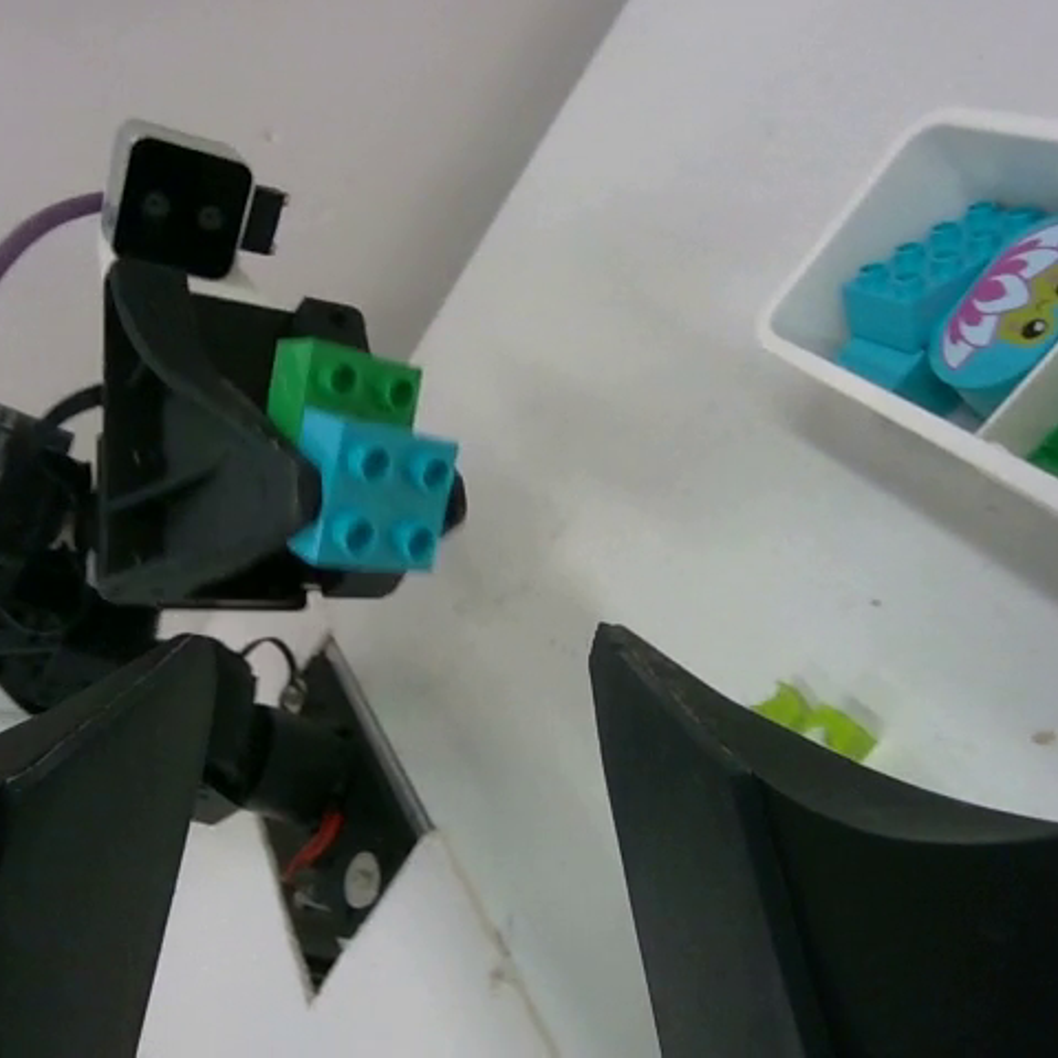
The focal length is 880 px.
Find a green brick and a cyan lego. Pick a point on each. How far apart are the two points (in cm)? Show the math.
Green brick: pixel (327, 375), depth ≈ 19.6 cm
Cyan lego: pixel (386, 474), depth ≈ 18.9 cm
Offset across the image ≈ 2.7 cm
Depth offset = 19.6 - 18.9 = 0.7 cm
Straight-line distance = √(offset across the image² + depth offset²) = √(2.7² + 0.7²) = 2.8 cm
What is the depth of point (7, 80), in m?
0.593
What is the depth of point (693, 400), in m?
0.426
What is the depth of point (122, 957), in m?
0.105
